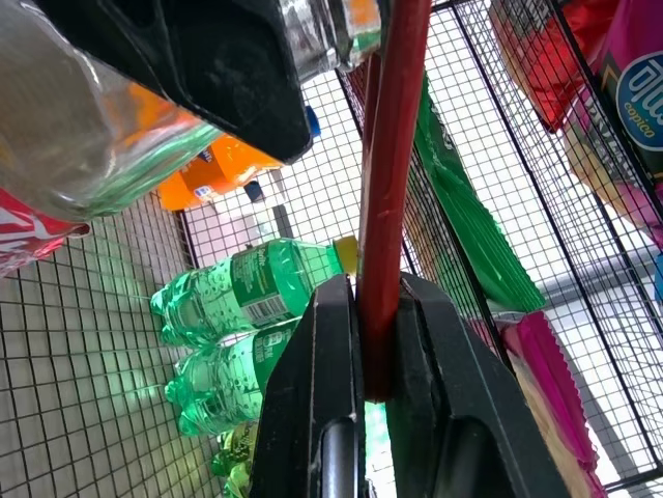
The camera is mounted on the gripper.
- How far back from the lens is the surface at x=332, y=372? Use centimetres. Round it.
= 6
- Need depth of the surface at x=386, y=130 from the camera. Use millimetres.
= 70
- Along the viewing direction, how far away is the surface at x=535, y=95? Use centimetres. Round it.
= 33
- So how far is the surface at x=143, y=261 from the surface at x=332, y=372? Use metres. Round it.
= 0.28
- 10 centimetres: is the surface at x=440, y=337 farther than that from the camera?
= No.
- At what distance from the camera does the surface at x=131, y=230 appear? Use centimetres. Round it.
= 31
